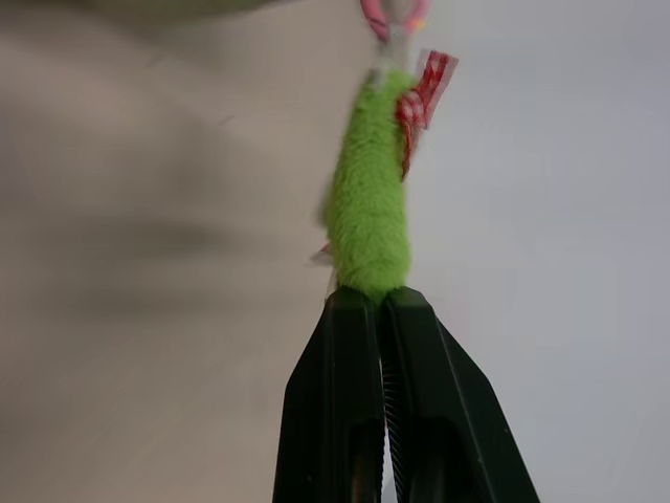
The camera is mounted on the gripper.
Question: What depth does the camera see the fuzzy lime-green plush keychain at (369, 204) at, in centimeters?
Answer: 9.8

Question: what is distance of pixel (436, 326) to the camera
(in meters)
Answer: 0.074

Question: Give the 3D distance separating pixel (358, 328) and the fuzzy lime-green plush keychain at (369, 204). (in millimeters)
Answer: 35

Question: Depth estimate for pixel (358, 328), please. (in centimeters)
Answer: 7.4

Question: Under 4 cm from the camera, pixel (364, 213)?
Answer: no

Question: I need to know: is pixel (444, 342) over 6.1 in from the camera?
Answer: no

